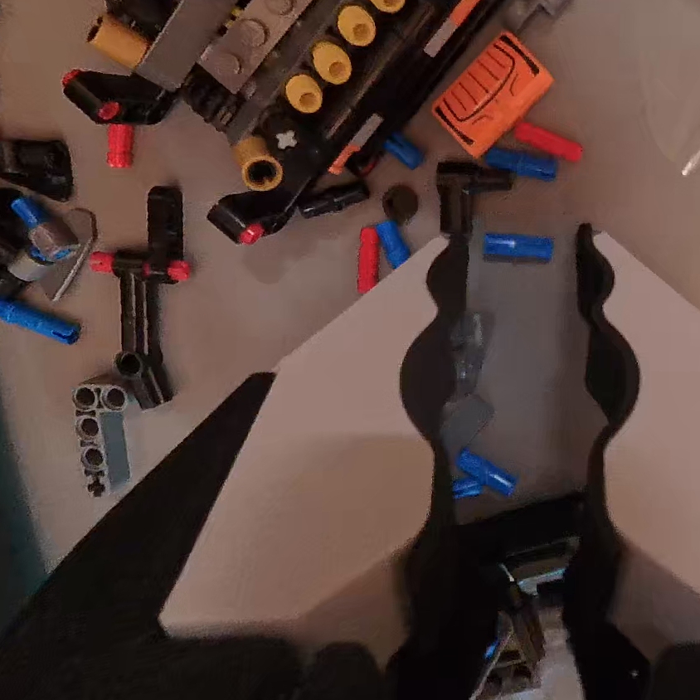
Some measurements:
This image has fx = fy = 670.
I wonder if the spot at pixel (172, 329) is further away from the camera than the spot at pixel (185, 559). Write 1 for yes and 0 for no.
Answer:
1
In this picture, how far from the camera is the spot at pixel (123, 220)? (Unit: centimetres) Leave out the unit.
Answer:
18.3
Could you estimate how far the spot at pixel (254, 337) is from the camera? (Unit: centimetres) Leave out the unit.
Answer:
18.0
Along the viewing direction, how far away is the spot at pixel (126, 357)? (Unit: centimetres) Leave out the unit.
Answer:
18.6
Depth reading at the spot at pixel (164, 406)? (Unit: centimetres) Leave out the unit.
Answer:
19.4
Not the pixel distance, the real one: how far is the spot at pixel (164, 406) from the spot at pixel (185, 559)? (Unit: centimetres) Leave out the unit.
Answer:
12.1
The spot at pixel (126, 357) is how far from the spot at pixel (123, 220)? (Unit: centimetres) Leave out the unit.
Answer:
3.4
